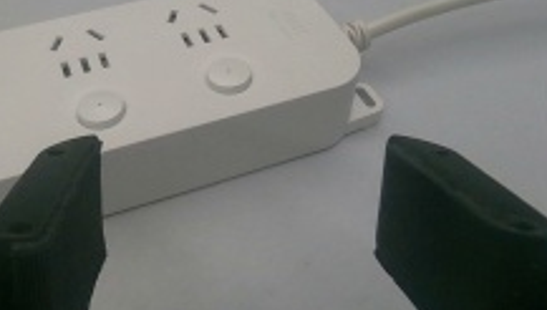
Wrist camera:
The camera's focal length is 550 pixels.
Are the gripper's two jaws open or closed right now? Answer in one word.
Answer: Open
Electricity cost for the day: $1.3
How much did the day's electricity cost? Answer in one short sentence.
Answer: The day's electricity cost $1.3.
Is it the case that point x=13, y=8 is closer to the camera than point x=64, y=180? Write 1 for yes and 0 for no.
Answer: 0
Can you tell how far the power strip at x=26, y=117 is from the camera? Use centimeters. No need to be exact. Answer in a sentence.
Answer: The distance between the lens and the power strip at x=26, y=117 is 16 cm.
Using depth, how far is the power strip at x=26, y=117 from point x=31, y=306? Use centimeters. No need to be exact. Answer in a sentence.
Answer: The distance separating the power strip at x=26, y=117 and point x=31, y=306 is roughly 10 cm.
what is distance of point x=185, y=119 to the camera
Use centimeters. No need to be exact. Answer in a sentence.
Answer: The range from the camera to point x=185, y=119 is 16 cm.
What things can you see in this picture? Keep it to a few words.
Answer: A white power strip with its cord, and two dark gripper jaws
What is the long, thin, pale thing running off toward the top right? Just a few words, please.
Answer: A white power cord
